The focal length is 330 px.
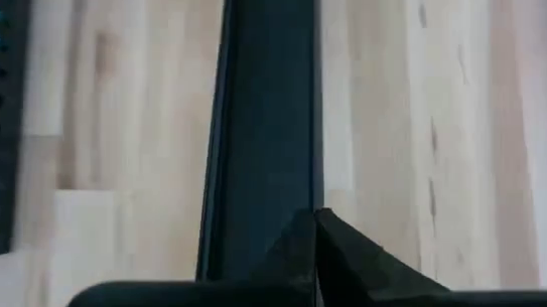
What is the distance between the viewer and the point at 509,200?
21.7cm

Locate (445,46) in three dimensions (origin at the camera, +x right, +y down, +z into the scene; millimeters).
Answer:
(123, -76, 229)

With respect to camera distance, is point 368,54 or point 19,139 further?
point 368,54

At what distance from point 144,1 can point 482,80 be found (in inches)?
9.25

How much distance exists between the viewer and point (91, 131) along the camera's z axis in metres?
0.194

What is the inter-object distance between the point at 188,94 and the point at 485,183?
8.09 inches

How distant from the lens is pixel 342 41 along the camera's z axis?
0.722 feet

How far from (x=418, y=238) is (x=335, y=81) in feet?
0.379

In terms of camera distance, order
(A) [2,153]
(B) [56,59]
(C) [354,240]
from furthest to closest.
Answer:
(B) [56,59]
(A) [2,153]
(C) [354,240]

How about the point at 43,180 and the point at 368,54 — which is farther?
the point at 368,54

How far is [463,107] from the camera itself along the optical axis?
224 millimetres

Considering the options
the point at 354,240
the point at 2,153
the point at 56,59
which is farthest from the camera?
the point at 56,59

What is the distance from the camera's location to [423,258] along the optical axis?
204 mm

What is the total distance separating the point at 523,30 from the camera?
239mm

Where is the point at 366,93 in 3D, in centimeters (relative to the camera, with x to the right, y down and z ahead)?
(6.2, -4.0, 21.7)

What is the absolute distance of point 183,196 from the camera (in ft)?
0.637

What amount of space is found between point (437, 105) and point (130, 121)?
20.1 centimetres

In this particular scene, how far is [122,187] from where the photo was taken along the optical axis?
7.53 inches

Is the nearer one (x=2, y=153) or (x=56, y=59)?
(x=2, y=153)

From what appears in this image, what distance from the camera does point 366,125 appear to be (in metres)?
0.214

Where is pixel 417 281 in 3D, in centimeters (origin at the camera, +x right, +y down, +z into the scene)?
(2.7, 2.4, 5.9)

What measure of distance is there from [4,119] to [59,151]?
0.030 metres

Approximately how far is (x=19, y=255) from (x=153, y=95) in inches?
4.53
